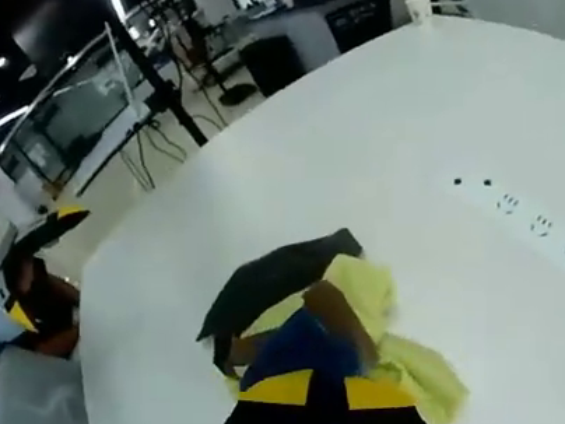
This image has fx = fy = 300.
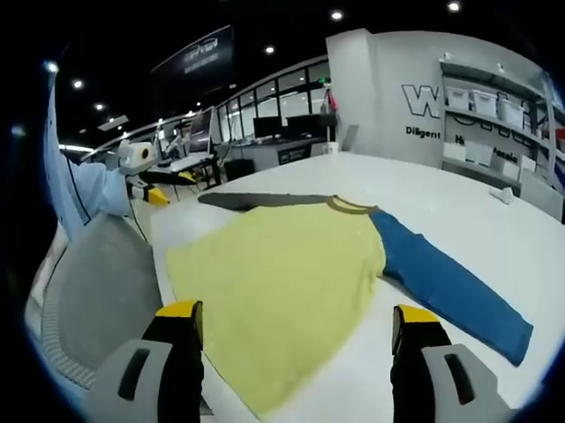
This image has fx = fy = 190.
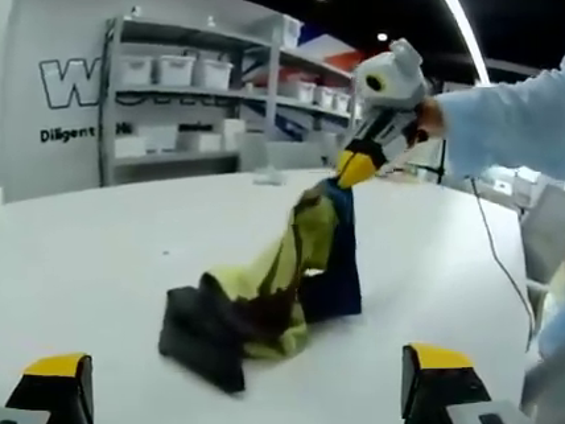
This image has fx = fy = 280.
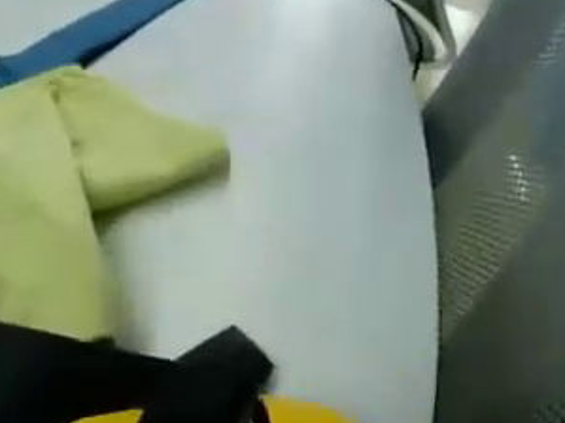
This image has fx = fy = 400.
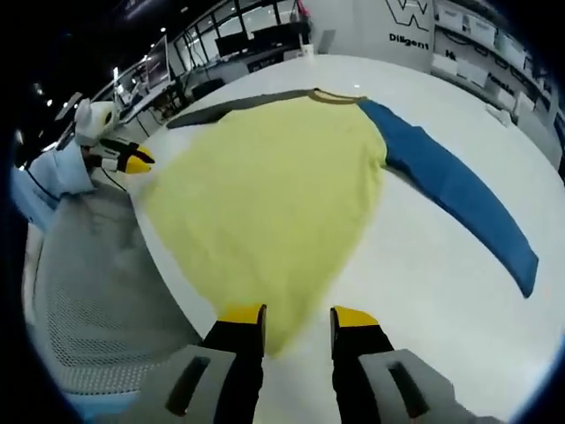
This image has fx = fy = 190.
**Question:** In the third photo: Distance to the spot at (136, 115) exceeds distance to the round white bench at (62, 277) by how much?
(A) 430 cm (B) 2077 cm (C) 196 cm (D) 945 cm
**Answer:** (C) 196 cm

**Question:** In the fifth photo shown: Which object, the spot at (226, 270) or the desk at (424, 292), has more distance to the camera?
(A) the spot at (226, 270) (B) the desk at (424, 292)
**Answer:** (A) the spot at (226, 270)

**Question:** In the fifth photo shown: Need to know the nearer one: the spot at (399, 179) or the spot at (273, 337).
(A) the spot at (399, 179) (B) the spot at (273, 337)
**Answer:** (B) the spot at (273, 337)

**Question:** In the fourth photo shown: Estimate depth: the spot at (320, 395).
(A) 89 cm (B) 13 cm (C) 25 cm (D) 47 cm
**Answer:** (B) 13 cm

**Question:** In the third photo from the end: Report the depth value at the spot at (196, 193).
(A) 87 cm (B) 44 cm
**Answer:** (A) 87 cm

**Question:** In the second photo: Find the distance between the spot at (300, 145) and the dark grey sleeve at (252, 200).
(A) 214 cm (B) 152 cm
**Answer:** (A) 214 cm

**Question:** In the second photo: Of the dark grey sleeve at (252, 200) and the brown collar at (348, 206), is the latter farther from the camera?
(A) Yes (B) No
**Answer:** (B) No

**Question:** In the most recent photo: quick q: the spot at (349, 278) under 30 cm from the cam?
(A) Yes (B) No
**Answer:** (A) Yes

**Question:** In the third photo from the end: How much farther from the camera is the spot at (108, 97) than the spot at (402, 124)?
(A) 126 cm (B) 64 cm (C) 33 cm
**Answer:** (A) 126 cm

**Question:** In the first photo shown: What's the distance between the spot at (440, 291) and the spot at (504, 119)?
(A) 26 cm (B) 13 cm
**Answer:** (A) 26 cm

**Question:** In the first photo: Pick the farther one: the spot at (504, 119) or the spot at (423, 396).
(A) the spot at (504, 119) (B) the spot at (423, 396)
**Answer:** (A) the spot at (504, 119)

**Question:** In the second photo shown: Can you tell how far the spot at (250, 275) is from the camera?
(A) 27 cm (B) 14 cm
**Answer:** (A) 27 cm

